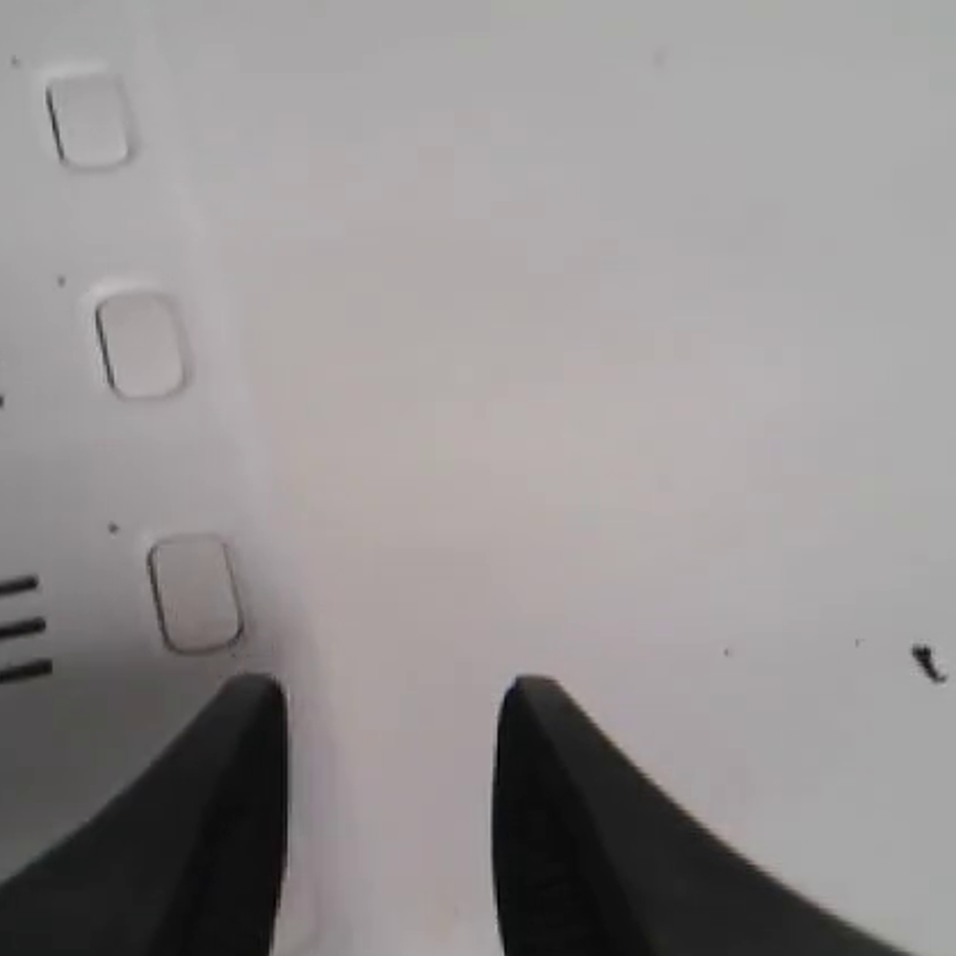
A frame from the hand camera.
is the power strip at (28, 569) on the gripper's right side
nope

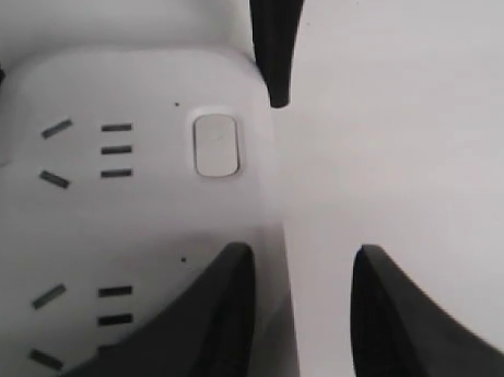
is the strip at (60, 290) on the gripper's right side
nope

